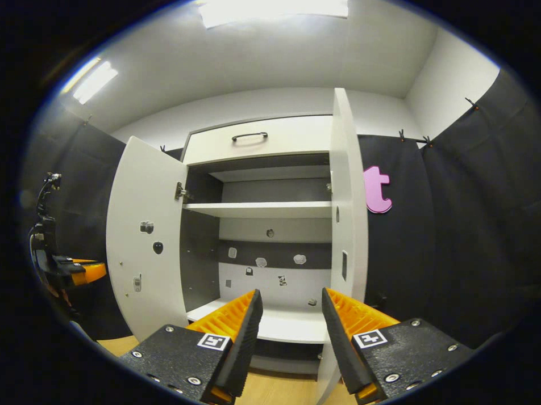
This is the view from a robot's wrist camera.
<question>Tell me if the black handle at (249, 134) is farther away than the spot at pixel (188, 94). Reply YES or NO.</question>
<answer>NO</answer>
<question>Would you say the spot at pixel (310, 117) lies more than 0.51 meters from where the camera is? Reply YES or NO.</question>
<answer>NO</answer>
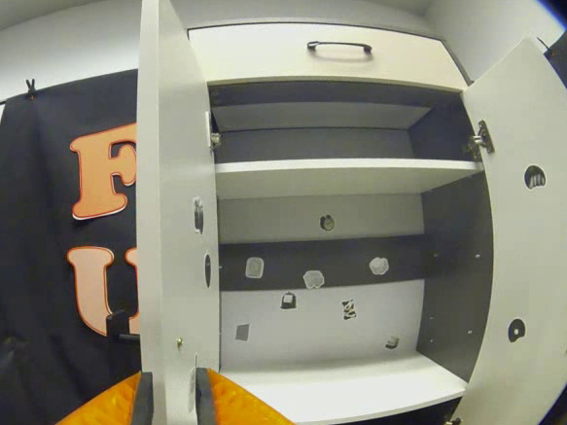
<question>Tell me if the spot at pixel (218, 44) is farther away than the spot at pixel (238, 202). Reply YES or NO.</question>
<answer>NO</answer>
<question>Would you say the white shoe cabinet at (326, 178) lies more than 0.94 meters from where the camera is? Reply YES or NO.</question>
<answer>NO</answer>
